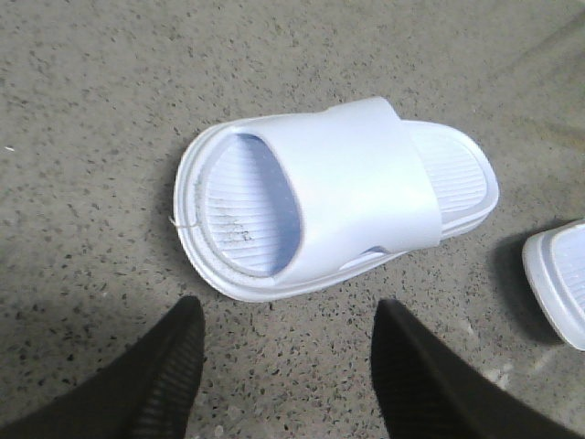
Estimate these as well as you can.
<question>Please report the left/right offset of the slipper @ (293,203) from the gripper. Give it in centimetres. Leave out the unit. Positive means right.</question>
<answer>0.2</answer>
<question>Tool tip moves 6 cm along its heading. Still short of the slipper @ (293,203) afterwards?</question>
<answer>yes</answer>
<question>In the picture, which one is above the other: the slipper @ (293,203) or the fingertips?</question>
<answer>the slipper @ (293,203)</answer>
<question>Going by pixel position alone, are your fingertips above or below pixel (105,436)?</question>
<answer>above</answer>
